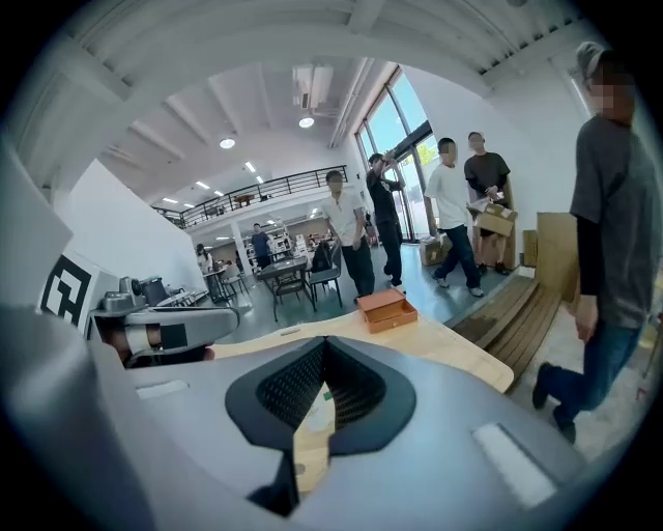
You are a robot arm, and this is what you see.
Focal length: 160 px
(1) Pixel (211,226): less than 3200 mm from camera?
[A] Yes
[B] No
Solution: [B]
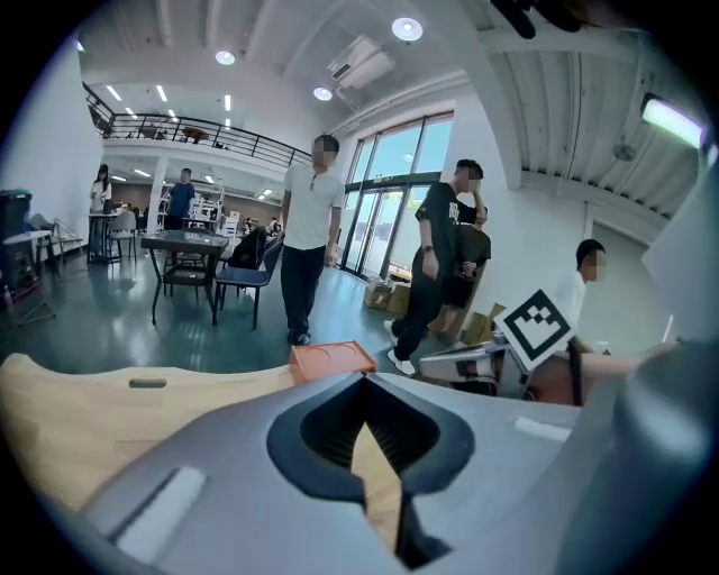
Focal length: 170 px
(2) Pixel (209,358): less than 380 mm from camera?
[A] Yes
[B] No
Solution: [B]
